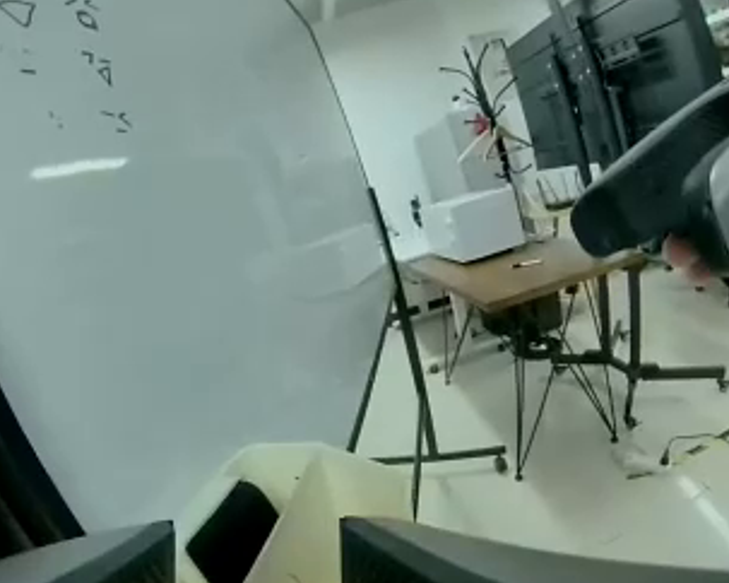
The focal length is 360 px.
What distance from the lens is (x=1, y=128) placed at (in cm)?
9.7

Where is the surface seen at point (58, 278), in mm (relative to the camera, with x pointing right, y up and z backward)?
(-123, 9, -115)

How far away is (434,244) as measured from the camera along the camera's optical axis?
188.2 cm

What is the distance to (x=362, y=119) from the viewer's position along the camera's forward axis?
3.011m

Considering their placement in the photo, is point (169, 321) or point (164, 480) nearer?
point (164, 480)

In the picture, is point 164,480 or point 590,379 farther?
point 590,379

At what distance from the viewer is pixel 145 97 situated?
0.654 feet

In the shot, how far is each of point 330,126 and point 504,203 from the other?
3.095 feet

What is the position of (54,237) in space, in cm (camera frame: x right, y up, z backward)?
(-12.7, 2.7, -11.6)

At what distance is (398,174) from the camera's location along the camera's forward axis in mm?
3099

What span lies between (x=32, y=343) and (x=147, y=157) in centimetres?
13.8

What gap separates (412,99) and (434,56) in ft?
1.464

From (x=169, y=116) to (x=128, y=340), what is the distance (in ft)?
0.560

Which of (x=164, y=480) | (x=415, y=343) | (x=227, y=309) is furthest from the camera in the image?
(x=415, y=343)

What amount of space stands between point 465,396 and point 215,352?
1.923 meters

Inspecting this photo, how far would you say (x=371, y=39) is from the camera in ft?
9.584

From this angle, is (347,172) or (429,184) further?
(429,184)

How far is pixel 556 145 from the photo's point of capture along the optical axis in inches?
70.58

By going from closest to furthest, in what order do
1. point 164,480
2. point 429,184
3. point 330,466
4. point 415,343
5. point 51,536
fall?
1. point 51,536
2. point 164,480
3. point 330,466
4. point 415,343
5. point 429,184

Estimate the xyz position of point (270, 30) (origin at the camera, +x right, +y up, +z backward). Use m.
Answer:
(-0.143, 0.484, -0.587)

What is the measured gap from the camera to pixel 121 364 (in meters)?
0.136

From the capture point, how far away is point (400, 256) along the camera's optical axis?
2.190 metres

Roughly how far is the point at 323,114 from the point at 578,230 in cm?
77.8
